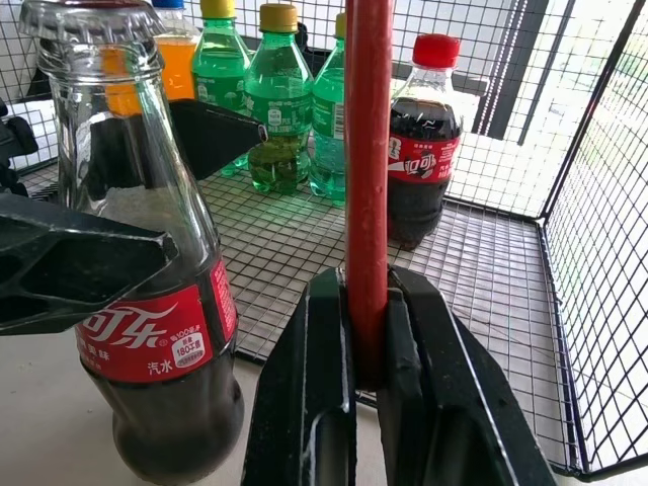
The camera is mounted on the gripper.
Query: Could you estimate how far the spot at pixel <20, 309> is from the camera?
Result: 90 mm
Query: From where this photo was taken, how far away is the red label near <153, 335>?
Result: 132 mm
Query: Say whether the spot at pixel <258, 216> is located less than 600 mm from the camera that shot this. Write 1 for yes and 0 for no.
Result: 1
